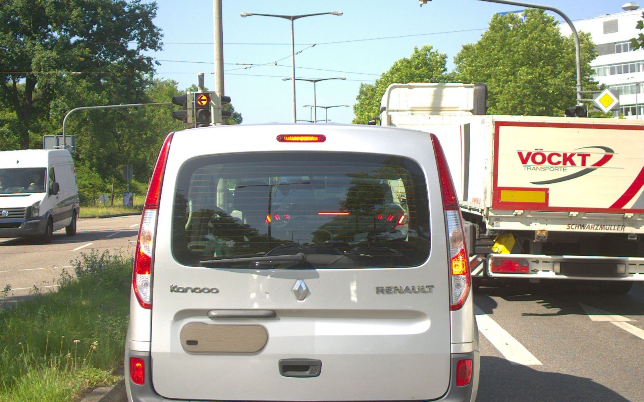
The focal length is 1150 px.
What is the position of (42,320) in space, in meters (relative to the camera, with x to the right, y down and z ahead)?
(-2.46, 1.09, 10.18)

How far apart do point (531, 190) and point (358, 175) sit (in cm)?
722

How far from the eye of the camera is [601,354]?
10332 millimetres

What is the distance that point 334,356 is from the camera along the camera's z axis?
5.36 meters

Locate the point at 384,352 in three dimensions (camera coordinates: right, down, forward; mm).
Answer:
(299, 720, 5341)

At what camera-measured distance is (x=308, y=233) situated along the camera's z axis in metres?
5.36

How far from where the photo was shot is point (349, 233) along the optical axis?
5316mm

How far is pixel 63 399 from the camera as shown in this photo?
21.7ft

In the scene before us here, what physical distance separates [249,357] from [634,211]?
818 centimetres

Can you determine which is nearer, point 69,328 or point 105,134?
point 69,328

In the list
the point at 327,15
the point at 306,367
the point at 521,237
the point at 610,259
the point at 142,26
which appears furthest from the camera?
the point at 142,26

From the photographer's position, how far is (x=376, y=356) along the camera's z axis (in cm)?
535

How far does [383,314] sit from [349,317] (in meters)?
0.17

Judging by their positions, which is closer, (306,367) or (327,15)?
(306,367)

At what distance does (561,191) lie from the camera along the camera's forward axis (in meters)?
12.7

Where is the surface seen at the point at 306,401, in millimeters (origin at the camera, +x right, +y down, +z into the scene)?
(-62, 941, 5312)

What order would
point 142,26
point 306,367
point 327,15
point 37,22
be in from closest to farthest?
1. point 306,367
2. point 327,15
3. point 37,22
4. point 142,26

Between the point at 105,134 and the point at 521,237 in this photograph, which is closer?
the point at 521,237

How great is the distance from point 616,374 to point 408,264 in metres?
4.44

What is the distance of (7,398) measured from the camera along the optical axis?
675 cm

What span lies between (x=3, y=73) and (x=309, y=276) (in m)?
69.3

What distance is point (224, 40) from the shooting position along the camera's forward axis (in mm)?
23934

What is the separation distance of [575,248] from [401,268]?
36.7 ft
